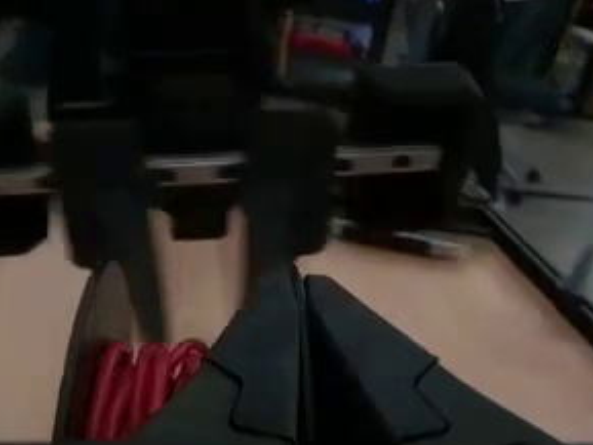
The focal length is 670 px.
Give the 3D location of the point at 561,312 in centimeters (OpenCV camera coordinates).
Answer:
(23.1, 7.9, 61.4)

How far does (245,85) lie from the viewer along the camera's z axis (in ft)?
0.727

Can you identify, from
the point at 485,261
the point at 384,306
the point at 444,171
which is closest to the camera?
the point at 444,171

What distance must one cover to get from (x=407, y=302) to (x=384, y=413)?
0.526 m

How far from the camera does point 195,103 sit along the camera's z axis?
22.0cm

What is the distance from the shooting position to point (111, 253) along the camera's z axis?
0.194 metres

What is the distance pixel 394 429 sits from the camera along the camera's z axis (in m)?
0.062

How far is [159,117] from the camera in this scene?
21.9 cm

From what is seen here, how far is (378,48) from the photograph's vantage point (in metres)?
3.144

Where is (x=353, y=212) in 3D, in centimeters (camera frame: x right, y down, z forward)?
(2.1, -0.4, 25.4)

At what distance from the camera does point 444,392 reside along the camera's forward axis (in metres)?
0.068

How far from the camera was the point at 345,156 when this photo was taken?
0.229 meters

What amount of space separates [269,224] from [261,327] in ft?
0.372

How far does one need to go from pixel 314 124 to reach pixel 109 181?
6.5 centimetres

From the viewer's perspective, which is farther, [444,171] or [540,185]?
[540,185]

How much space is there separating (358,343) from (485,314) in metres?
0.533

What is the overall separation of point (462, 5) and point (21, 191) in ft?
7.724

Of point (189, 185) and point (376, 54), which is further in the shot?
point (376, 54)

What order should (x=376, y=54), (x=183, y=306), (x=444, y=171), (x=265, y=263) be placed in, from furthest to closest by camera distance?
(x=376, y=54)
(x=183, y=306)
(x=444, y=171)
(x=265, y=263)

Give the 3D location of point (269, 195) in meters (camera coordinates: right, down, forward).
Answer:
(-0.009, -0.008, 0.202)

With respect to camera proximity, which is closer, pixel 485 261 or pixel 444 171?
pixel 444 171

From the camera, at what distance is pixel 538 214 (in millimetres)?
2969
